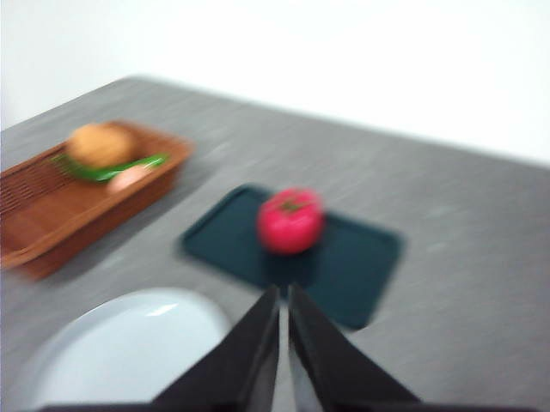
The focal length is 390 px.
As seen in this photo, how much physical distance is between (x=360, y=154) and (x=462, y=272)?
286 mm

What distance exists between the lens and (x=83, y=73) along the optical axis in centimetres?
107.1

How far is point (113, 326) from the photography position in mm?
413

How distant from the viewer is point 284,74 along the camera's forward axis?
30.93 inches

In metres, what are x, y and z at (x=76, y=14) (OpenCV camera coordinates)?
(-0.511, -0.474, 0.964)

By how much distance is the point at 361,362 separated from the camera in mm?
78

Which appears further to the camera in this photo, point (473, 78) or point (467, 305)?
point (473, 78)

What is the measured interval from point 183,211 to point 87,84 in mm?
737

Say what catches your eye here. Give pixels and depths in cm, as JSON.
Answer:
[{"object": "tomato", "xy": [291, 220], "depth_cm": 45.5}, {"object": "tray", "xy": [361, 262], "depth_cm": 47.9}]

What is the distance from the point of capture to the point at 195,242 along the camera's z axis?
51.3 cm

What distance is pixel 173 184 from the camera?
1.971 ft

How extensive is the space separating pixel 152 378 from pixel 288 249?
19.8 centimetres

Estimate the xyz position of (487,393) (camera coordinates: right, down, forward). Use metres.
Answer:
(0.188, 0.173, 0.354)

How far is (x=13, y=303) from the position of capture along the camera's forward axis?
445mm

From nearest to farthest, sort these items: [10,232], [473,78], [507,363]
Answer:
[507,363] < [10,232] < [473,78]

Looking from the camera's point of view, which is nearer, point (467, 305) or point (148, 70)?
point (467, 305)

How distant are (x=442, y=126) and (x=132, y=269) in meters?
0.563

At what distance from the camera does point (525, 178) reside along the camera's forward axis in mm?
618
